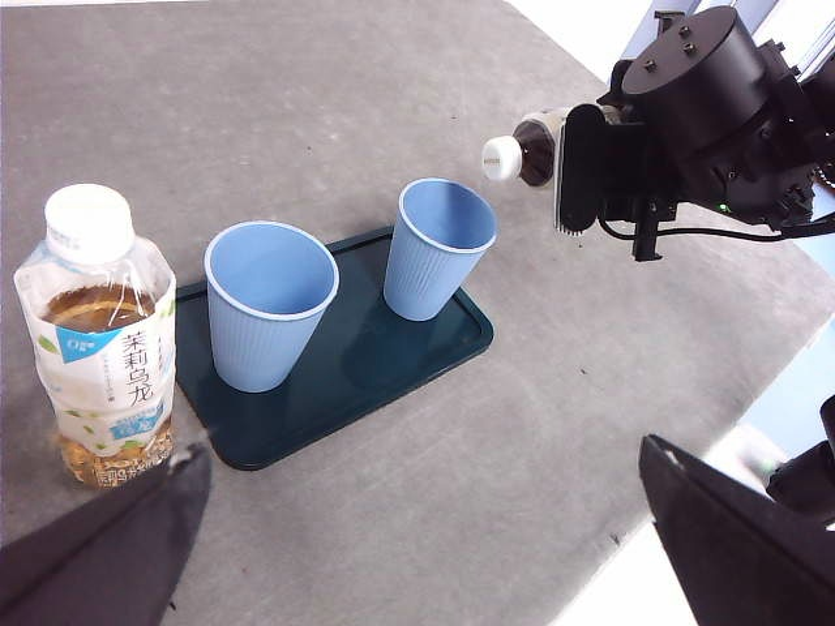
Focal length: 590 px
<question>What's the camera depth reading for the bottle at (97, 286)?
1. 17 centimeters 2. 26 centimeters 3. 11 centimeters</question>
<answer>2</answer>
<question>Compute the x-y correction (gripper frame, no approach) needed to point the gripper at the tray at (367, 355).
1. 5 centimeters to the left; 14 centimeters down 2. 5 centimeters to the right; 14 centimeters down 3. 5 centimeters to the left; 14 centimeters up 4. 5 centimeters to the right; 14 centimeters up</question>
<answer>1</answer>
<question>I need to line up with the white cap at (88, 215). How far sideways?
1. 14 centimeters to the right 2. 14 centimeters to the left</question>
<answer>2</answer>
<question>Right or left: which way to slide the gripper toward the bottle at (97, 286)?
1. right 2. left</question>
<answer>2</answer>
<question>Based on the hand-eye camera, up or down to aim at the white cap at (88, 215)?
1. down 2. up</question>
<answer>2</answer>
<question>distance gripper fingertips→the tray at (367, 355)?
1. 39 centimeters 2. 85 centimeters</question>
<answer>1</answer>
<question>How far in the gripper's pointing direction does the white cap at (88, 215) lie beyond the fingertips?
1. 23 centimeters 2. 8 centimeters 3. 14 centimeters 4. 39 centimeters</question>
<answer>3</answer>
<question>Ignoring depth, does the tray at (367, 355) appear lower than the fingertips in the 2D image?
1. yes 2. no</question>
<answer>2</answer>
